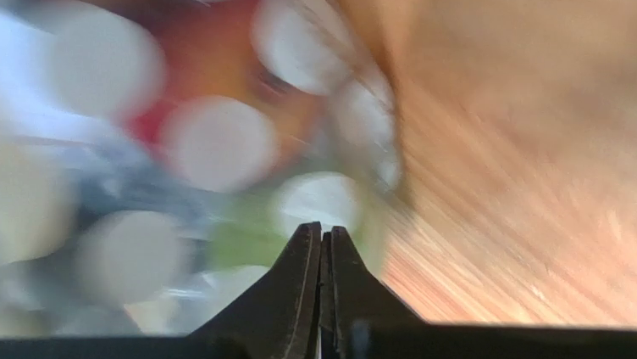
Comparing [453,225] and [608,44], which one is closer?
[608,44]

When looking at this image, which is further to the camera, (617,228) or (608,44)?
(617,228)

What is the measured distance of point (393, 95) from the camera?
0.650 ft

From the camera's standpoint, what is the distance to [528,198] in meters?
0.175

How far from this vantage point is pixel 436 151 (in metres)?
0.199

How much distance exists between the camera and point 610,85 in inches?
5.05

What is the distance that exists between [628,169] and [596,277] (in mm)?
50

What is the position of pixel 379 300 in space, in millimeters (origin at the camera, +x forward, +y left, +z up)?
(92, -10, -20)

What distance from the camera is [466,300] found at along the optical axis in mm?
255

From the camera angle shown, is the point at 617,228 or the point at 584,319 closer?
the point at 617,228

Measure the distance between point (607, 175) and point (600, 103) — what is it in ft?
0.074

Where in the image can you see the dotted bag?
(167, 120)

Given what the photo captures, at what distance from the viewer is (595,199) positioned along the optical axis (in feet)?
0.503

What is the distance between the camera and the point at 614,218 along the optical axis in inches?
6.00

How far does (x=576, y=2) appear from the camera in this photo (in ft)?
0.399

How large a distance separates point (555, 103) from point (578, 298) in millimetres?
80

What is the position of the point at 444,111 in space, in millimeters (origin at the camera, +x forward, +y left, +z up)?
(181, -42, 23)
